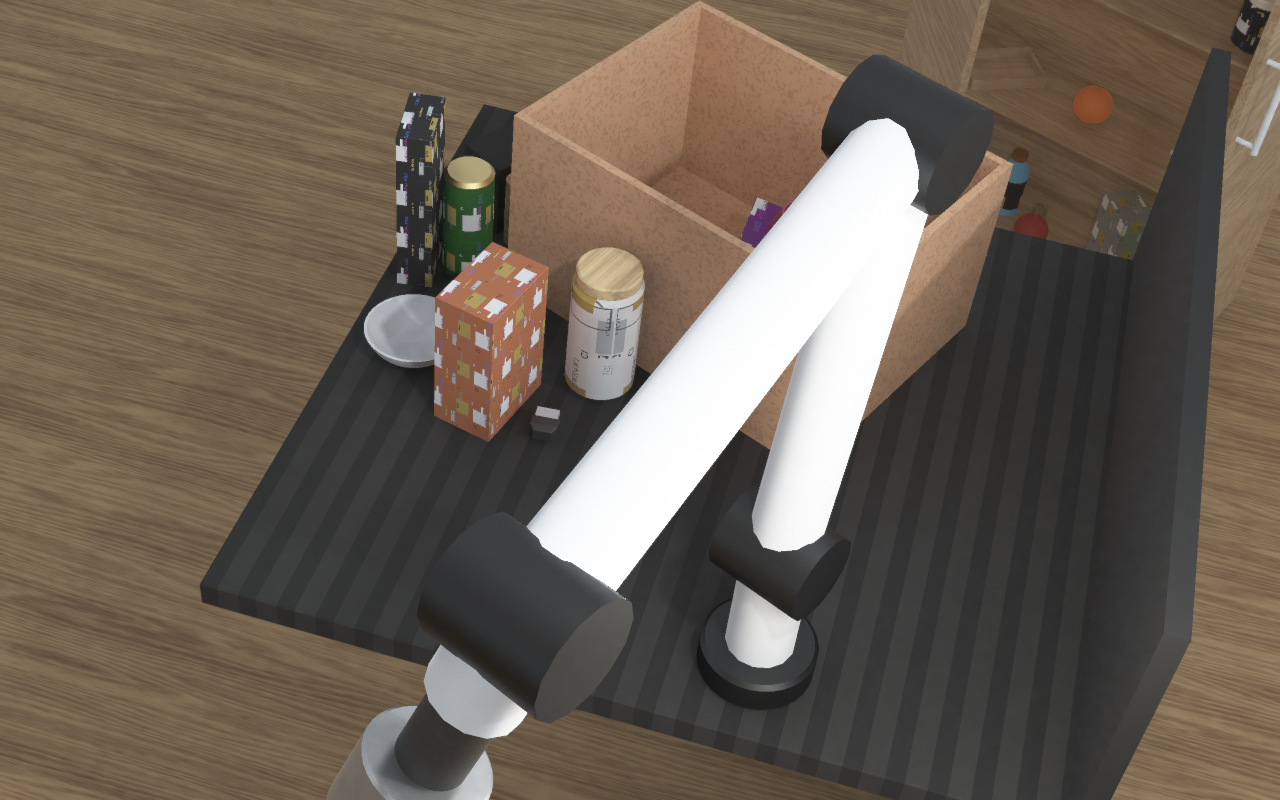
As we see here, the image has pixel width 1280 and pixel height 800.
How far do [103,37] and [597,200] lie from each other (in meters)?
2.15

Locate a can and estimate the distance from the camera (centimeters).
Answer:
(466, 211), 184.2 centimeters

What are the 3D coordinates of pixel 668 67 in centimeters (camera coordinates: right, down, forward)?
(3.1, -36.2, 194.4)

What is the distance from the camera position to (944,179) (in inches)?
47.30

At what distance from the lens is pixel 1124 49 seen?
3.17m

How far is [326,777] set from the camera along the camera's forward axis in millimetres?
2423

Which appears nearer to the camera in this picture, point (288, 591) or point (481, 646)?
point (481, 646)

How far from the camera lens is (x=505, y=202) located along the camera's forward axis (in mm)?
1931

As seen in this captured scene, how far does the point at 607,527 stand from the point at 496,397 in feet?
2.47

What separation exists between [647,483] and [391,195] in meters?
2.38

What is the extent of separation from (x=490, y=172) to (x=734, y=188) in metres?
0.34

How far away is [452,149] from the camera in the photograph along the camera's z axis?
3414mm

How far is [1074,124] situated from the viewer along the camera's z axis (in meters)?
3.15

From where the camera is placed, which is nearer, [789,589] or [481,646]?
[481,646]

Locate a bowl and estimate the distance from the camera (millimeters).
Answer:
[403,330], 1849 millimeters

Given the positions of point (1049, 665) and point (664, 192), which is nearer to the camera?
point (1049, 665)

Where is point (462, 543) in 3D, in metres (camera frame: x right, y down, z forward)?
(-0.095, 0.077, 0.960)

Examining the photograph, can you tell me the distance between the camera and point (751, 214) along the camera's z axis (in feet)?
6.10

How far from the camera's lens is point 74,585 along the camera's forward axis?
8.570ft
